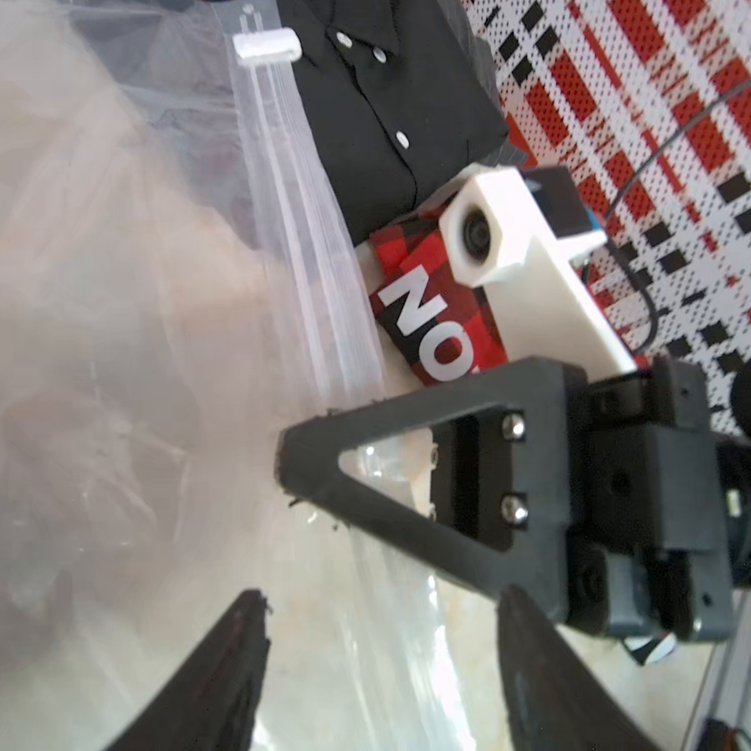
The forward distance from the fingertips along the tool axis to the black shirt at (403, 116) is 29 centimeters.
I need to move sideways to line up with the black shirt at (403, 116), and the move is 2 centimeters to the right.
